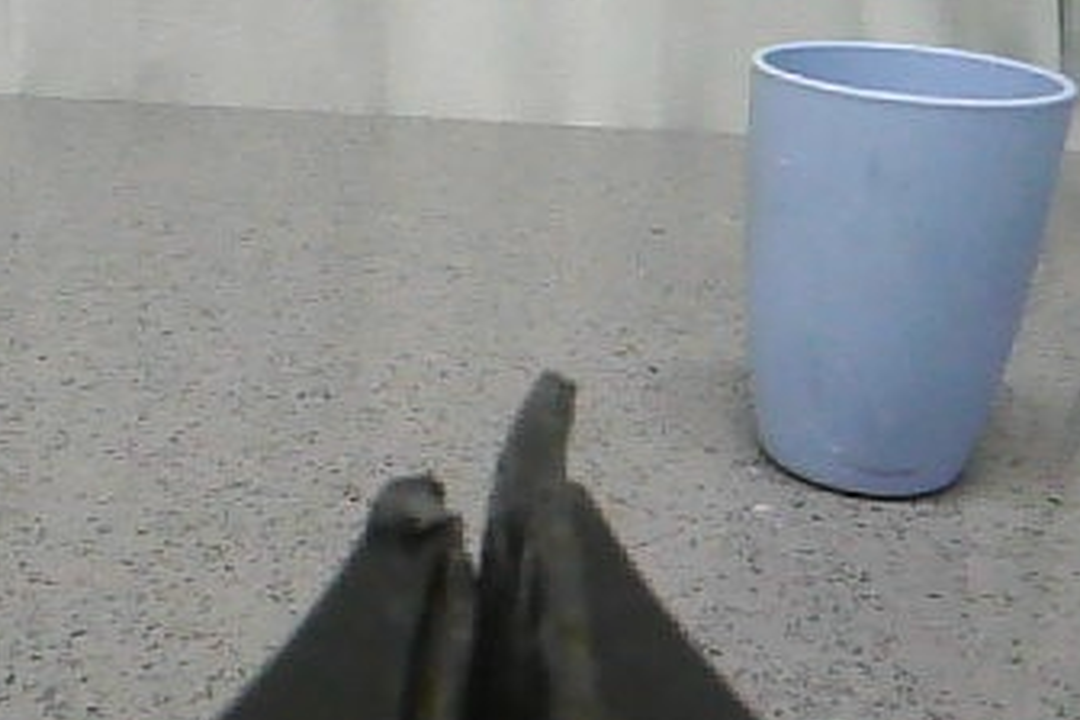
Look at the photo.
Can u tell how long the blue cup at pixel (901, 162) is
About 12.1 centimeters.
In the real world, how wide is the blue cup at pixel (901, 162)?
About 6.8 centimeters.
Need depth of the blue cup at pixel (901, 162) from the camera.
About 36.3 centimeters.
